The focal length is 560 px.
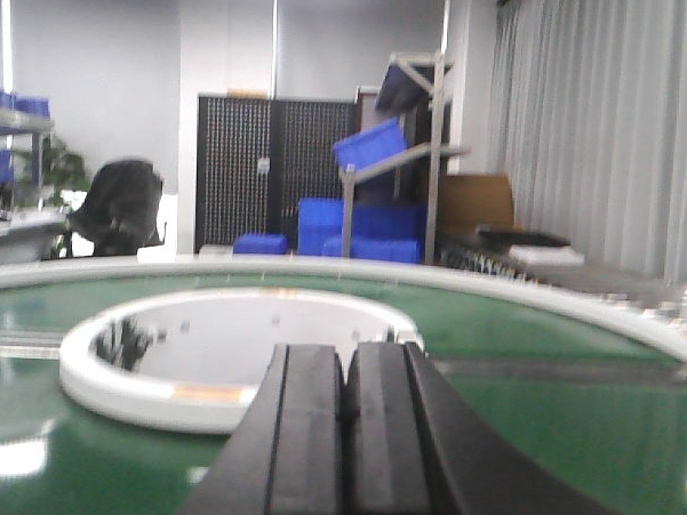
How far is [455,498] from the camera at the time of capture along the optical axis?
0.252 ft

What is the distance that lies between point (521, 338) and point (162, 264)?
106.7 centimetres

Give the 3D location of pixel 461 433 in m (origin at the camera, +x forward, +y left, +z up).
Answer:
(0.094, -0.019, -0.029)

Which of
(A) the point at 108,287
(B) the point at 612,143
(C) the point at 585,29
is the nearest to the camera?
(A) the point at 108,287

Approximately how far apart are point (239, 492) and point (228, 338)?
1.208 meters

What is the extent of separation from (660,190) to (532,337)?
1.689 metres

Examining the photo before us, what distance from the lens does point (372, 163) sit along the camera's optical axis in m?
2.827

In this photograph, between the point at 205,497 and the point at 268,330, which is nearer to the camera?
the point at 205,497

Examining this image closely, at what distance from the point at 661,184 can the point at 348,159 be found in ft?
4.645

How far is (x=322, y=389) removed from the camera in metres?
0.105

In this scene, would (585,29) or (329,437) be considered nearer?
(329,437)

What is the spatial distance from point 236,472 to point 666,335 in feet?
3.983

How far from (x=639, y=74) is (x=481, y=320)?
76.00 inches

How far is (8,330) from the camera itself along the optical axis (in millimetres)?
1050

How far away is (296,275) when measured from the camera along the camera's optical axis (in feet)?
5.856

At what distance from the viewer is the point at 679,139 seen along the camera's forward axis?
2300 mm

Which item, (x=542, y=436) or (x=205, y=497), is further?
(x=542, y=436)

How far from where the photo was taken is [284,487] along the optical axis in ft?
0.271

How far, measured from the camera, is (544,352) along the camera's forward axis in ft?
3.480

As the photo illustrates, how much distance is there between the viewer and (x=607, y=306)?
1.321 m

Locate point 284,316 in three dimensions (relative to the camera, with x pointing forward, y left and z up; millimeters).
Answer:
(1277, 134, -134)

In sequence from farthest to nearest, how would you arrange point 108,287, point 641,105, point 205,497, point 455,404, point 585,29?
point 585,29 > point 641,105 > point 108,287 > point 455,404 > point 205,497

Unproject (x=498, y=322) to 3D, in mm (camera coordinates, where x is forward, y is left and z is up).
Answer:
(1281, -350, -147)
